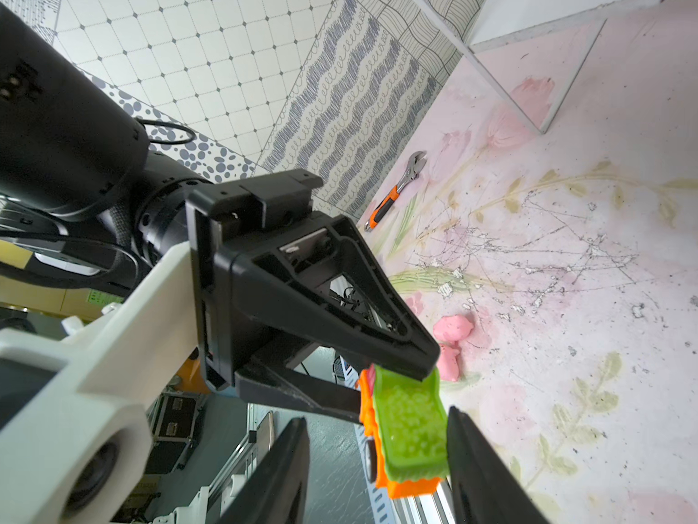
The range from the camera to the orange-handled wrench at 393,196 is 25 inches.
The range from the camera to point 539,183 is 14 inches.
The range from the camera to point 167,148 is 25 inches.
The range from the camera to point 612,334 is 10 inches.
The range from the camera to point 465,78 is 22 inches.
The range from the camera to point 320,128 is 26 inches.
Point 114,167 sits 6 inches from the camera.
